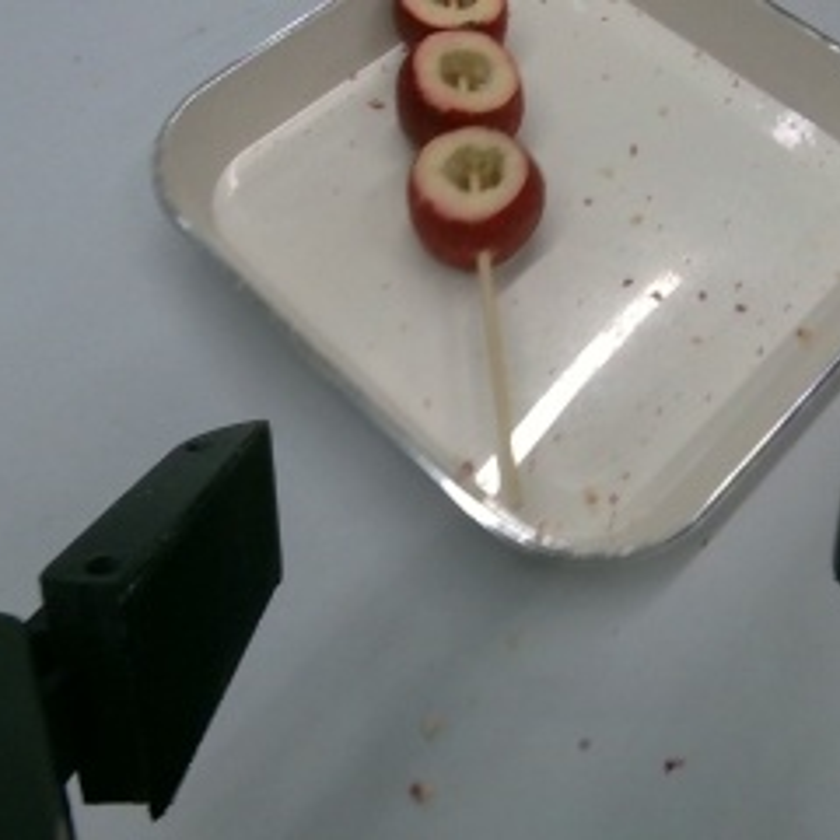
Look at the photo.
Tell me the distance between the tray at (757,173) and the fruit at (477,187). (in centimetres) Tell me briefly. Taking depth into account, the tray at (757,173) and the fruit at (477,187) are 7.5 cm apart.
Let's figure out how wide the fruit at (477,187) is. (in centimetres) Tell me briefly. To fit around the fruit at (477,187), the fingers should spread 3.1 cm.
